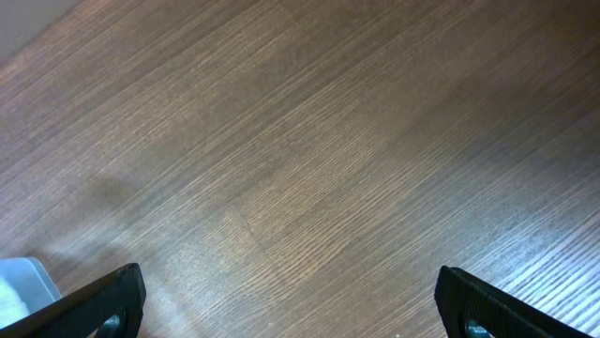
Compared with the fingertips, the container at [17, 281] sits off to the side by 26.4 centimetres left.
The approach-axis offset between the TCP and the container at [17, 281] is 14.0 centimetres.
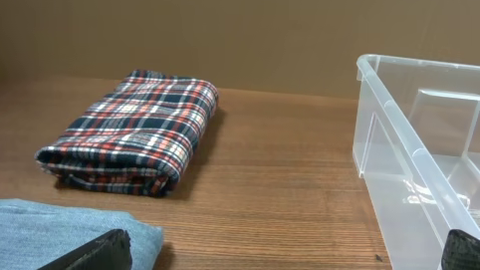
Compared with the fingertips, the container at [438, 77] sits off to the side by 19.6 centimetres right.
The approach-axis offset between the TCP and the container at [438, 77] is 34.2 centimetres.
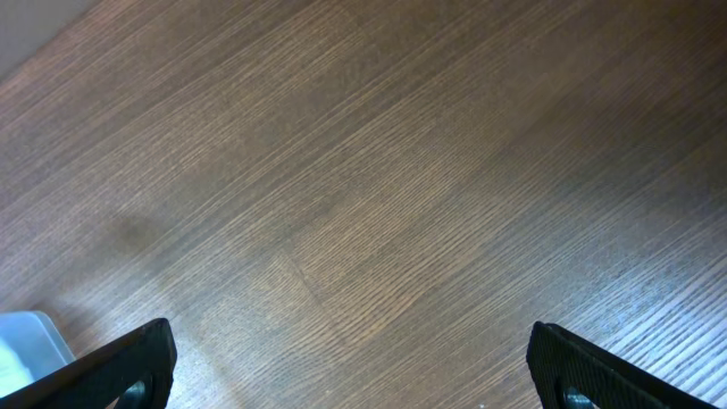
Compared with the fingertips, the container at [23, 340] sits off to the side by 25.8 centimetres left.
The approach-axis offset between the TCP and the container at [23, 340] is 13.7 centimetres.
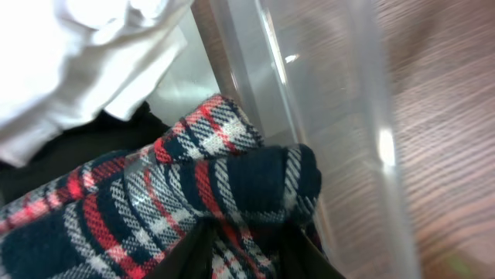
Compared with the fingertips, the plaid cloth at [155, 202] sits off to the side by 3.2 centimetres left.
